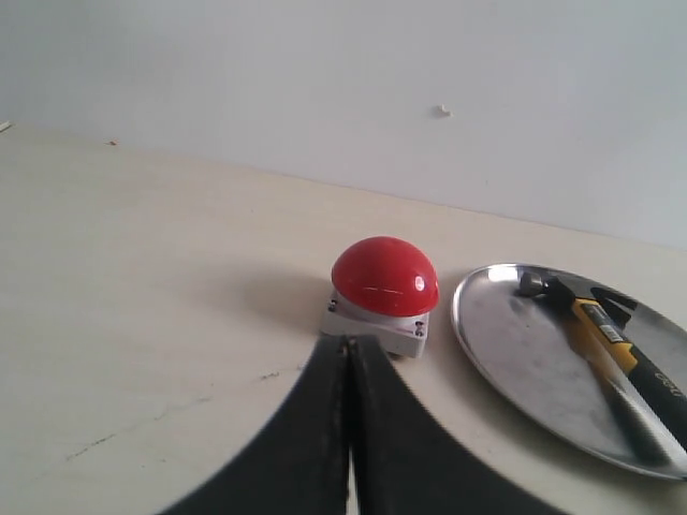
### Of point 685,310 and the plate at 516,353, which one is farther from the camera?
point 685,310

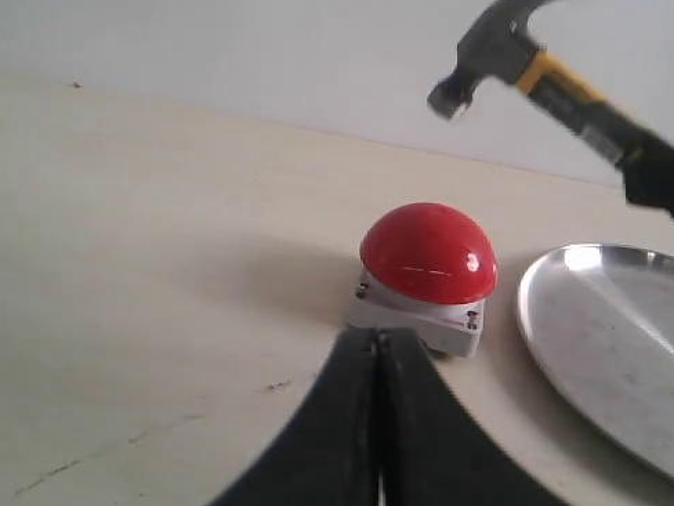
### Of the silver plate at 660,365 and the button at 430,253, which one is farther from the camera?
silver plate

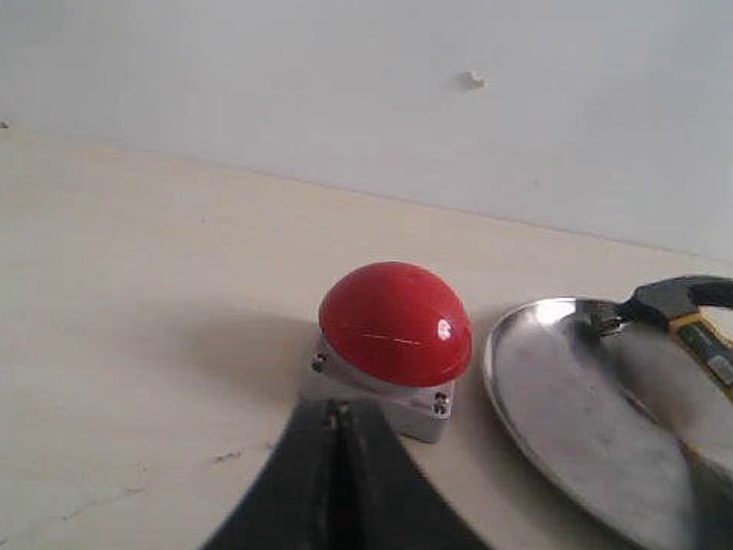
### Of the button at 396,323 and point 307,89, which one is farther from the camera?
point 307,89

